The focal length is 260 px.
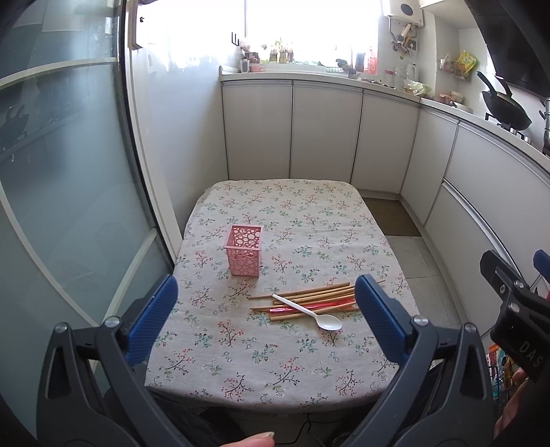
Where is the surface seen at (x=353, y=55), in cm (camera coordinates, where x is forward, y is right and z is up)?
(110.8, 63.4, 115.7)

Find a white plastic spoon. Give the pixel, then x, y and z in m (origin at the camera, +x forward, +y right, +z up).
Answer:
(311,312), at (0.382, 0.091, -0.190)

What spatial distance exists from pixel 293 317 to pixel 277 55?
169.5 centimetres

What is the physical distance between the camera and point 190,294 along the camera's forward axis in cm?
42.4

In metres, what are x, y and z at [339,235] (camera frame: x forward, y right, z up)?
(0.591, 0.217, -0.056)

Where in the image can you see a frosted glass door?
(69,193)

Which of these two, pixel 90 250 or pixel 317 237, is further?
pixel 317 237

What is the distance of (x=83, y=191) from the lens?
0.711 feet

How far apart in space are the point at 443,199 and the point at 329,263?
800 millimetres

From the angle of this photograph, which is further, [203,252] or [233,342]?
[203,252]

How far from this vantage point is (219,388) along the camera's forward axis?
264mm

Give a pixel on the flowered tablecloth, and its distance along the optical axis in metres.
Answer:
(296, 227), 0.624 metres

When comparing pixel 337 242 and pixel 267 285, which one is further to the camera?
pixel 337 242

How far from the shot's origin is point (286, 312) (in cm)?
39.6

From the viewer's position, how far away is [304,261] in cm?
51.1

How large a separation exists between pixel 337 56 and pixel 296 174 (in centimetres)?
91.9

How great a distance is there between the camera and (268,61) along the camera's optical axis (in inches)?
52.08

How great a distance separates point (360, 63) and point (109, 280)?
1.88m

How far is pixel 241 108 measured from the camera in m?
1.06

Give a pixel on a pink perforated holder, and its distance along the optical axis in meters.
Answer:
[243,255], 0.432 meters

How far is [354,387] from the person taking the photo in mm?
257
